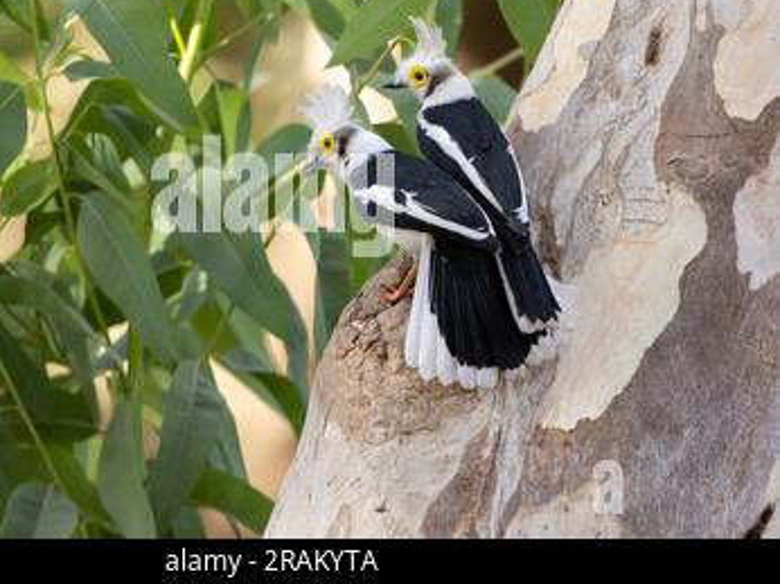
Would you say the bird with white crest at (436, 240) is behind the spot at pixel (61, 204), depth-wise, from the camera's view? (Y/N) N
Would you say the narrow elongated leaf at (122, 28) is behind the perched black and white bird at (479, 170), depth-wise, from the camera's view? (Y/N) Y
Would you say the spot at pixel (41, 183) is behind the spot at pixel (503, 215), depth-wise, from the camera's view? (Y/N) Y
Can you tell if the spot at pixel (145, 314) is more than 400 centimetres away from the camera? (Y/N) N
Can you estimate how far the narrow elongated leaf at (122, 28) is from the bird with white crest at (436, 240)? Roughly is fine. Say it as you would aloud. thirty-nine centimetres
